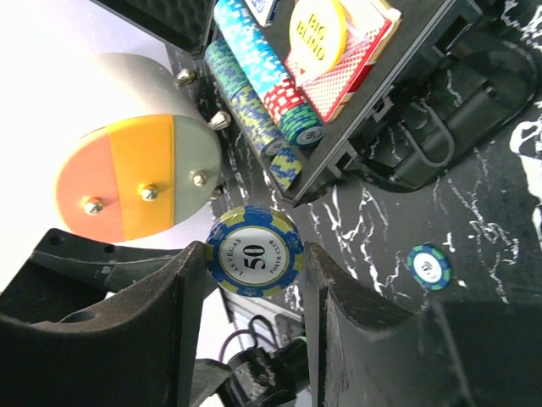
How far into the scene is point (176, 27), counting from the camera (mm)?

about 439 millimeters

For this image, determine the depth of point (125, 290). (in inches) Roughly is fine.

about 4 inches

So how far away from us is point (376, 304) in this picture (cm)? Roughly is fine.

about 8 centimeters

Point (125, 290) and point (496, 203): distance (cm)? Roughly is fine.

about 25 centimeters

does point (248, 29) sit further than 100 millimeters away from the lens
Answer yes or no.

yes

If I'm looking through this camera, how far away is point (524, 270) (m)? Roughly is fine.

about 0.25 meters

